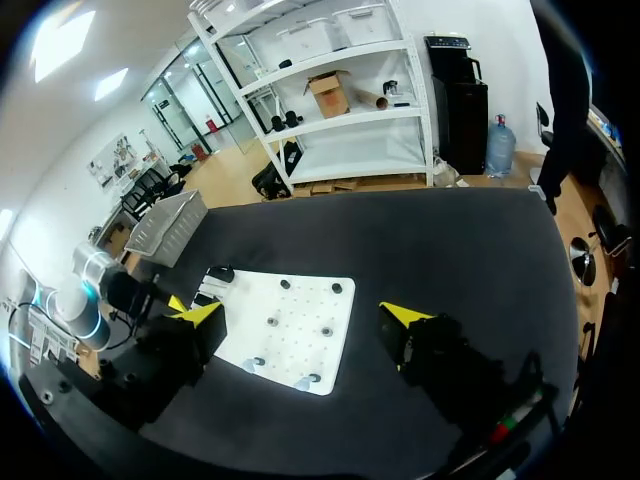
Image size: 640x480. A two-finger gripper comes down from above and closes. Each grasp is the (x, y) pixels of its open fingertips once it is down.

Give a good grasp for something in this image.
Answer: [[259, 372], [263, 351]]

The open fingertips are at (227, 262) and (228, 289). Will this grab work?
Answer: Yes

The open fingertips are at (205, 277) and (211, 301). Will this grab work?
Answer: No

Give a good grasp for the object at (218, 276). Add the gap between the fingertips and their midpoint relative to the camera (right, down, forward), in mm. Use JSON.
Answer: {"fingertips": [[219, 288], [231, 262]], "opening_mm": 58, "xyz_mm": [-152, 78, 367]}

